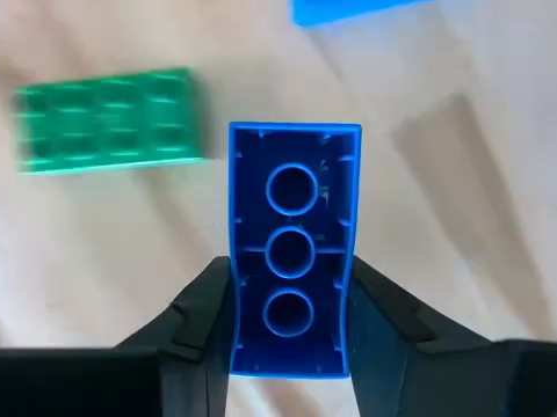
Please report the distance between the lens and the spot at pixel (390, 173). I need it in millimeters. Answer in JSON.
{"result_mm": 145}

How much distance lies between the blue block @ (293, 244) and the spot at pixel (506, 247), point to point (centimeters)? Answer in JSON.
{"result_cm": 9.5}

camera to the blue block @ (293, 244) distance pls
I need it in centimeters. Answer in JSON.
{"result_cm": 9.6}

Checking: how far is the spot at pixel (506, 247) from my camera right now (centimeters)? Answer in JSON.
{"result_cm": 14.5}

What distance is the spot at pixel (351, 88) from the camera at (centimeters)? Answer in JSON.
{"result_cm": 14.3}

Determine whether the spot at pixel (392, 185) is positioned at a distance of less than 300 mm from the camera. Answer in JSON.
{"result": true}

